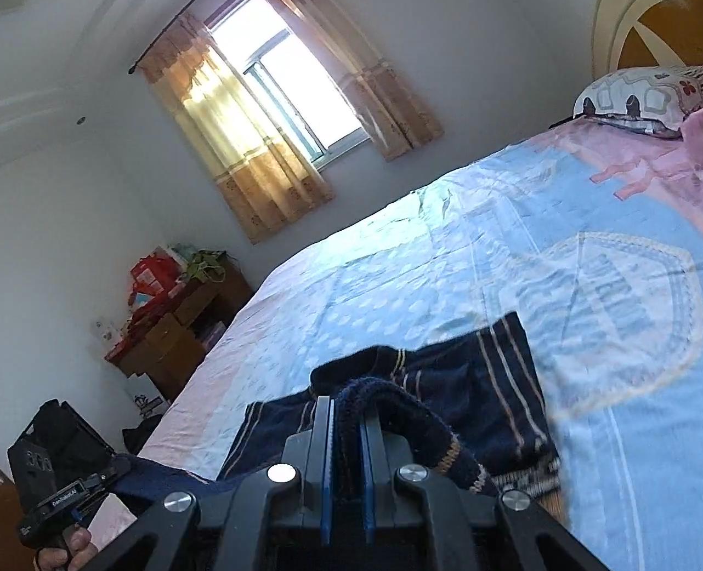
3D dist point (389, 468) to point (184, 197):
112.2 in
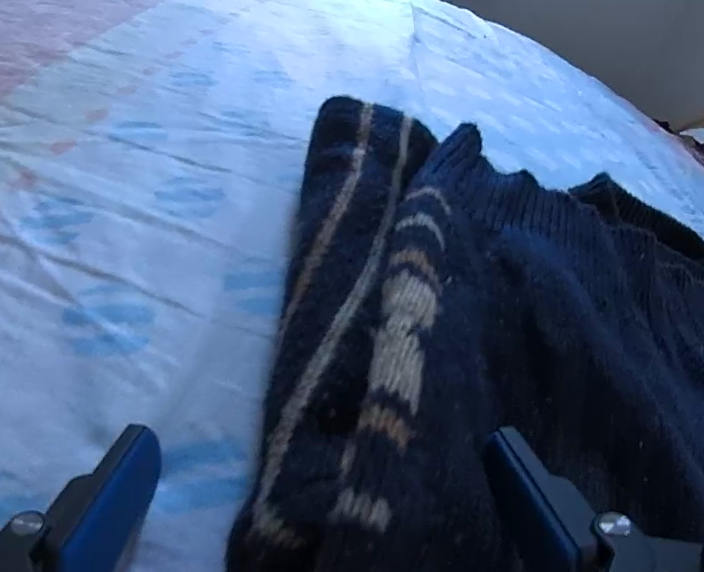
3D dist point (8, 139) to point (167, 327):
5.4 in
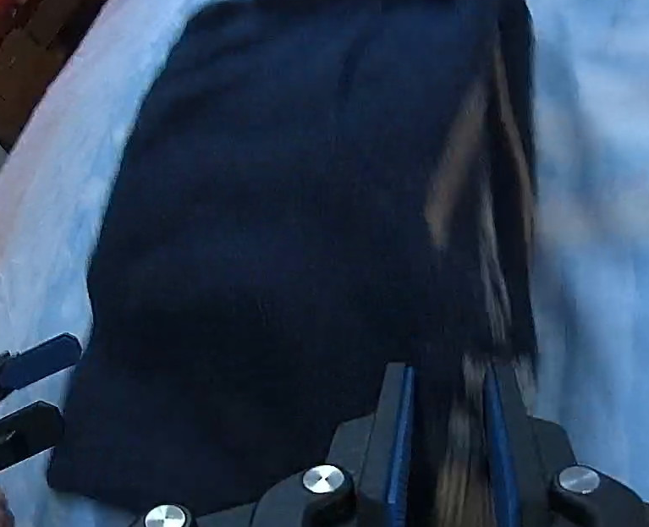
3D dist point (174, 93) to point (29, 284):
12.1 in
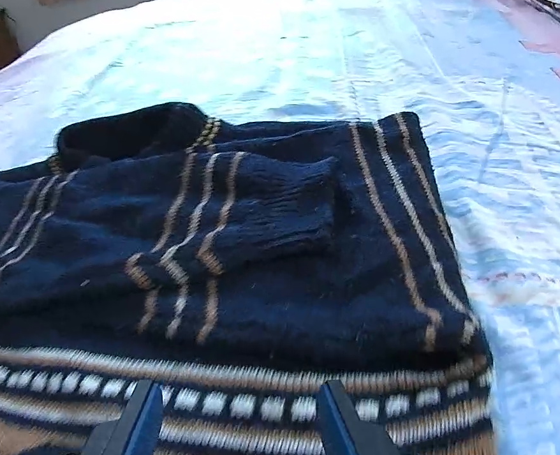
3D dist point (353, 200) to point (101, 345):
6.6 in
